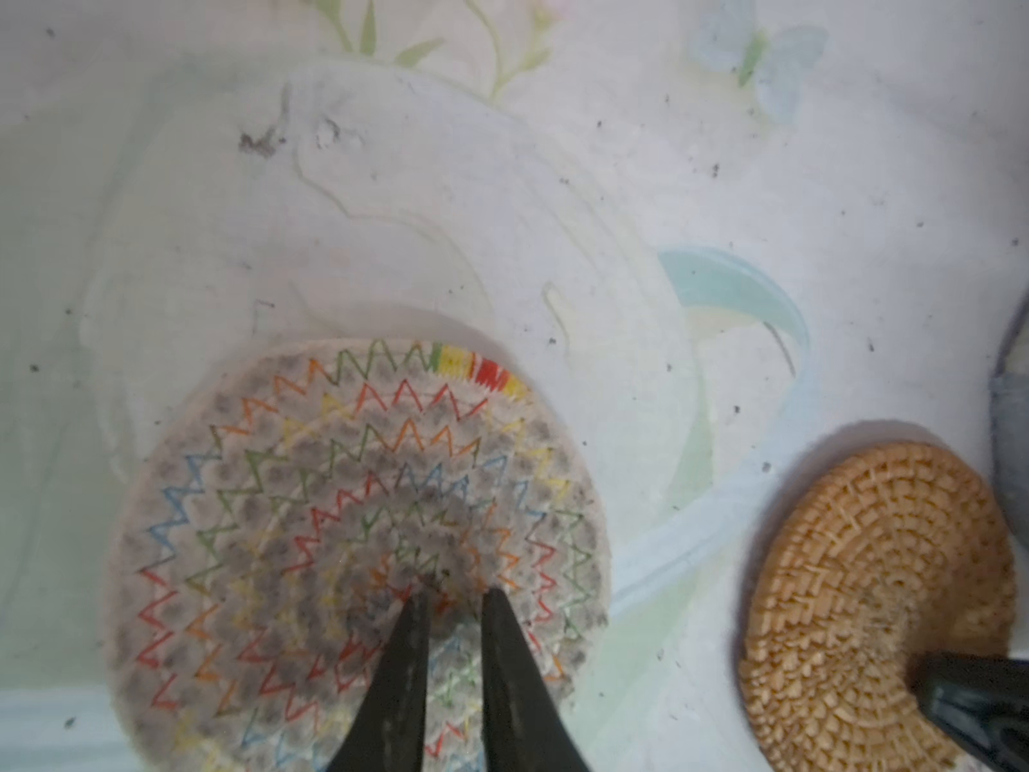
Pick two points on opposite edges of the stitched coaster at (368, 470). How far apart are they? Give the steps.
Actual size ≈ 10.7 cm
Edge pixels: (111, 555), (608, 555)
Size in pixels = 608 - 111 = 497 px
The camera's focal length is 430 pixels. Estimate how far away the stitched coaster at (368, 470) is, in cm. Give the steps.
Distance = focal length × actual size / size in pixels = 430 × 10.7 / 497 = 9.3 cm
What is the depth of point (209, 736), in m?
0.090
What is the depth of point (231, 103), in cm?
9.0
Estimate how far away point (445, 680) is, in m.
0.096
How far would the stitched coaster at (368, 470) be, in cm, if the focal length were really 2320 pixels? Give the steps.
Distance = focal length × actual size / size in pixels = 2320 × 10.7 / 497 = 49.9 cm
